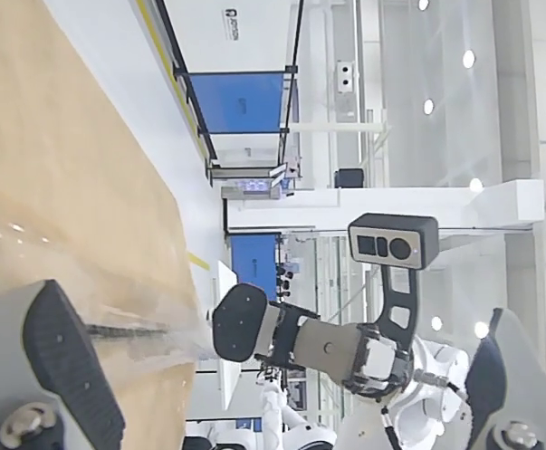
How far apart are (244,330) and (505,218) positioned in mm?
5672

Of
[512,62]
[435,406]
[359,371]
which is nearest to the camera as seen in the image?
[359,371]

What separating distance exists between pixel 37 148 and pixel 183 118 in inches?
178.29

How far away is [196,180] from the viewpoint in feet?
17.068

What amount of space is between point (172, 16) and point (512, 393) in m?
3.775

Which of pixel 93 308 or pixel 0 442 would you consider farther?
pixel 93 308

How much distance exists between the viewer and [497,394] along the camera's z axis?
0.283 ft

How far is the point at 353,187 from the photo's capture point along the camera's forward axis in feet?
21.362

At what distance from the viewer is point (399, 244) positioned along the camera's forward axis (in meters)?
0.332

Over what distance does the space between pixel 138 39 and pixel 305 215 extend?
388.0cm

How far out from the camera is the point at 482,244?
6.292 metres

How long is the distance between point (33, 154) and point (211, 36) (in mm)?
3852

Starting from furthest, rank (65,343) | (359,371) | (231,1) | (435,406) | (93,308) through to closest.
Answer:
1. (231,1)
2. (435,406)
3. (359,371)
4. (93,308)
5. (65,343)

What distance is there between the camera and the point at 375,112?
23.177 ft

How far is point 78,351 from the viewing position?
3.96 inches

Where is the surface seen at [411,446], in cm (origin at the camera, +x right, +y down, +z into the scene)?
(12.8, 20.2, 36.7)

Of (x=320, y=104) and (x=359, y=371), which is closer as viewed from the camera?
(x=359, y=371)

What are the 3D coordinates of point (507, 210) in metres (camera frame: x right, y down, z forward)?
(2.821, -0.178, 5.208)

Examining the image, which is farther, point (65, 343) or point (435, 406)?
point (435, 406)

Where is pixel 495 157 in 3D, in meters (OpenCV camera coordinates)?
(2.937, -0.894, 5.812)

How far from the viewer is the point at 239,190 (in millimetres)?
6668

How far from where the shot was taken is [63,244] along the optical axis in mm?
153

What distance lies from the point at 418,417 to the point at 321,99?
678.0cm
